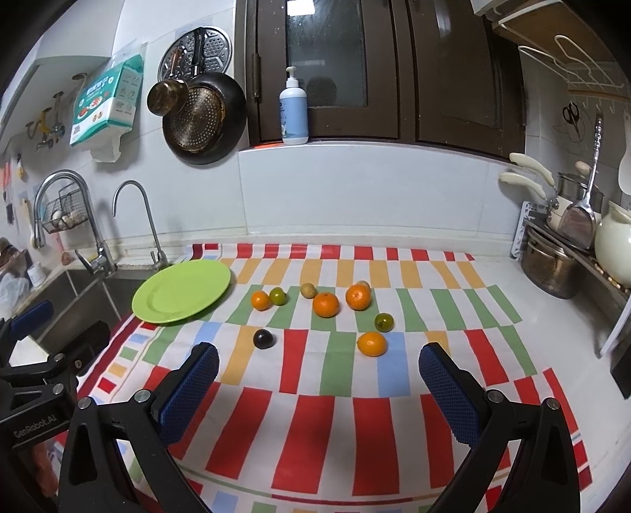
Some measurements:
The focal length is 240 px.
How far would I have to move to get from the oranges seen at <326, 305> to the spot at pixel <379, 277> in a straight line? Between the oranges seen at <326, 305> and the spot at pixel <379, 277>, the distance is 15.6 cm.
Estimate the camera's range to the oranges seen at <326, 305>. The camera is separated from the oranges seen at <326, 305> by 36.2 cm.
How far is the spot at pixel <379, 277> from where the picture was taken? The camera sees the spot at pixel <379, 277> at a depth of 46.9 cm.
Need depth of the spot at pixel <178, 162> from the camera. The camera is separated from the spot at pixel <178, 162> by 48.9 cm.
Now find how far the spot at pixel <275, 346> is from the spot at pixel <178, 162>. In the real scene, the spot at pixel <178, 162> and the spot at pixel <275, 346> are separated by 50.5 cm, point to point.
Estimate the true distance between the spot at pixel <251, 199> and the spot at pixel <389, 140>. The real-world distance between the spot at pixel <251, 199> and the spot at pixel <389, 140> is approximately 35.6 cm.
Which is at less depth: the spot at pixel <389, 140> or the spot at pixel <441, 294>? Of the spot at pixel <389, 140> and the spot at pixel <441, 294>, the camera is closer to the spot at pixel <441, 294>.
